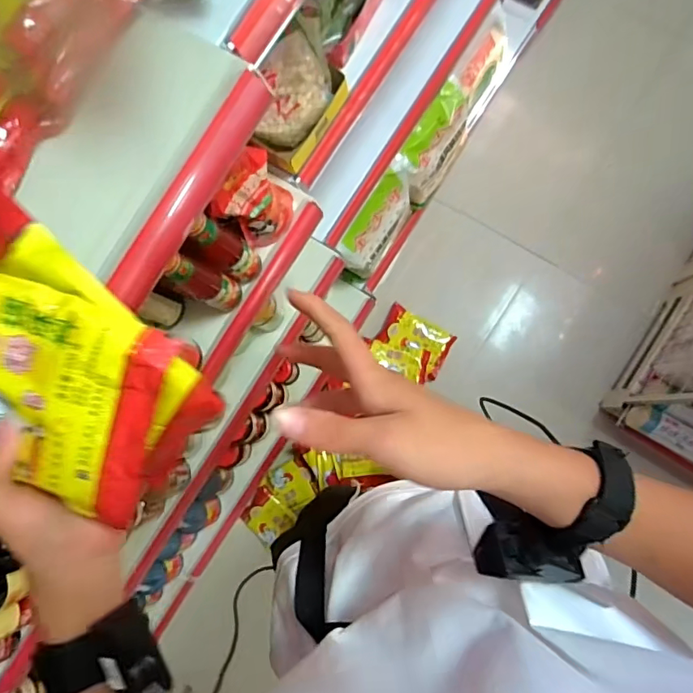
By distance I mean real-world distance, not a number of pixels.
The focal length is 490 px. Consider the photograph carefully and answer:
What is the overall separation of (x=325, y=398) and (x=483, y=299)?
133.2cm

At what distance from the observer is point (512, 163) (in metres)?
2.179

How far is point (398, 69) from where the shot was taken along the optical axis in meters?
1.156

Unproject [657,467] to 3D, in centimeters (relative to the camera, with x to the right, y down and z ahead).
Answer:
(86.0, 33.5, 136.7)

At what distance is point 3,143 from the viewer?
447 millimetres

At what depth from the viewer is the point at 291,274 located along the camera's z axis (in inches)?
41.11

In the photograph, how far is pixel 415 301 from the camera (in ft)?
5.839

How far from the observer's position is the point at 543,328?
1478 mm

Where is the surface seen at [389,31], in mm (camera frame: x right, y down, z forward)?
(70, -517, 810)

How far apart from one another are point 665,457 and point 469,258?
803 millimetres

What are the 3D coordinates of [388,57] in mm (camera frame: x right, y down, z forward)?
(70, -483, 826)

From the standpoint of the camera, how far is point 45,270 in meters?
0.310

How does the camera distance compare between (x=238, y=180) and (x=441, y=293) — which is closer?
(x=238, y=180)

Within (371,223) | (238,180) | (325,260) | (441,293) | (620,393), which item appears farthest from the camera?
(441,293)

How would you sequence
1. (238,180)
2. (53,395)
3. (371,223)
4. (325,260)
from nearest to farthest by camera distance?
1. (53,395)
2. (238,180)
3. (325,260)
4. (371,223)

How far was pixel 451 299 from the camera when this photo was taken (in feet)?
5.546

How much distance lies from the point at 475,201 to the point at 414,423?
235.0 centimetres

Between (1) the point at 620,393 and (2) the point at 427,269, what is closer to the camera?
(1) the point at 620,393

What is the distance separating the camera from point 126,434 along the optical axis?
312 millimetres

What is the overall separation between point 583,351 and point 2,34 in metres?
1.440

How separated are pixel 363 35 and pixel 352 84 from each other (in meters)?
0.081

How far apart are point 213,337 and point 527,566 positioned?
56.3 cm

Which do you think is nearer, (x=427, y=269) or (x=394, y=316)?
(x=394, y=316)
